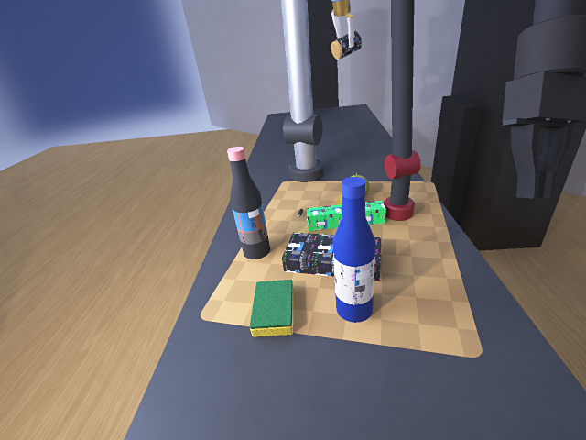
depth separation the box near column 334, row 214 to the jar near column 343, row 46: 465 millimetres
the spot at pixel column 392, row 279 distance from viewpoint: 566 millimetres
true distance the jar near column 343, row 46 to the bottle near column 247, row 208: 900 millimetres
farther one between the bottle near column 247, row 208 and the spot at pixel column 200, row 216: The spot at pixel column 200, row 216
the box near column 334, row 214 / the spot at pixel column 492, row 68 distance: 1552 millimetres
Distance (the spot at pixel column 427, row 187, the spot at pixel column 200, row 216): 2167 millimetres
